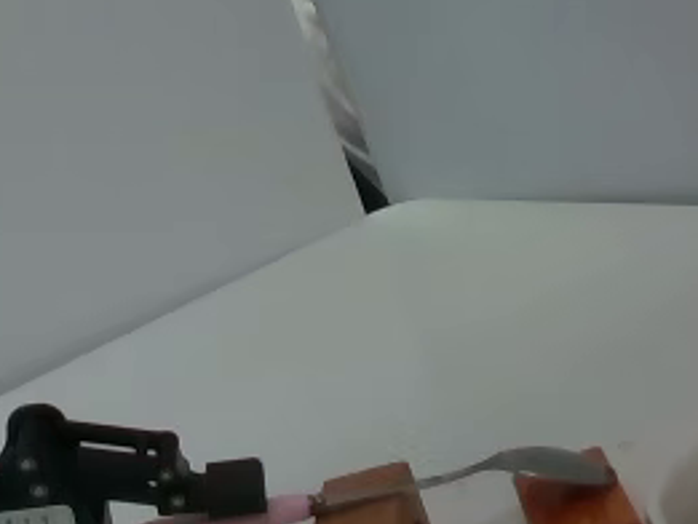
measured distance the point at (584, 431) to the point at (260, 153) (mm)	431
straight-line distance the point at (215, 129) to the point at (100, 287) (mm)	117
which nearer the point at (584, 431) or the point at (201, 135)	point at (584, 431)
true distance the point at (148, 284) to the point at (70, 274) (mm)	48
